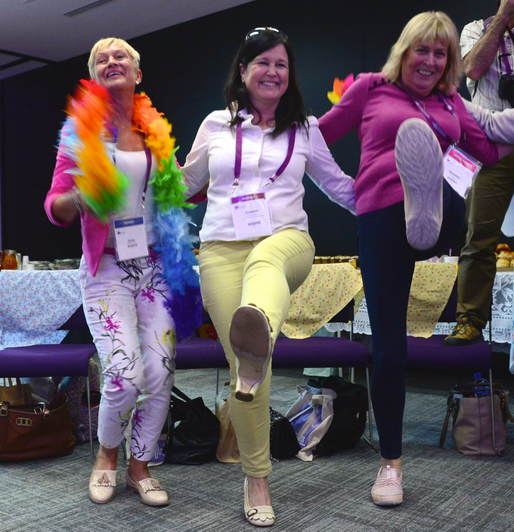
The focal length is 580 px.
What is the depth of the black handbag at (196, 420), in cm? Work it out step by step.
Edge pixels: (173, 386), (173, 463)
Actual size ≈ 35.3 cm
Size in the image = 463 - 386 = 77 px
Depth = focal length × actual size / size in the image = 580 × 35.3 / 77 = 265.9 cm
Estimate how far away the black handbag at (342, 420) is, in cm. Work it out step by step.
Edge pixels: (331, 375), (331, 454)
Actual size ≈ 37.4 cm
Size in the image = 454 - 375 = 79 px
Depth = focal length × actual size / size in the image = 580 × 37.4 / 79 = 274.6 cm
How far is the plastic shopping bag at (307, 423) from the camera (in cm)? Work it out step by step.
Edge pixels: (328, 388), (299, 459)
Actual size ≈ 36.1 cm
Size in the image = √((328 - 299)² + (459 - 388)²) = 77 px
Depth = focal length × actual size / size in the image = 580 × 36.1 / 77 = 271.9 cm
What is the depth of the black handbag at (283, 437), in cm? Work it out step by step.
Edge pixels: (275, 410), (276, 460)
Actual size ≈ 22.7 cm
Size in the image = √((276 - 275)² + (460 - 410)²) = 50 px
Depth = focal length × actual size / size in the image = 580 × 22.7 / 50 = 263.3 cm
